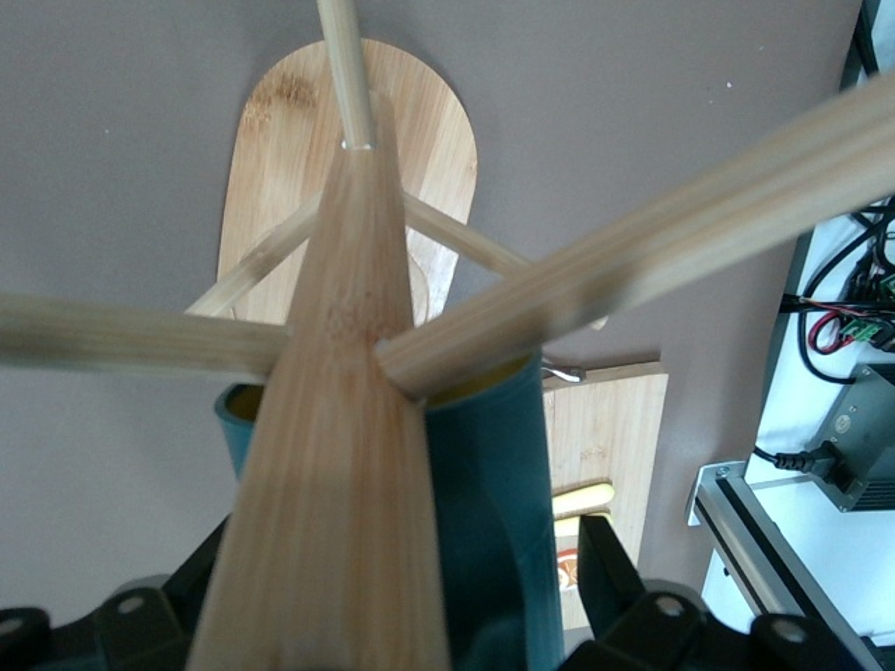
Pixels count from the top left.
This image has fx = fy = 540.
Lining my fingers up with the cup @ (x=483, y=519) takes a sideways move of 0.7 inches to the right.
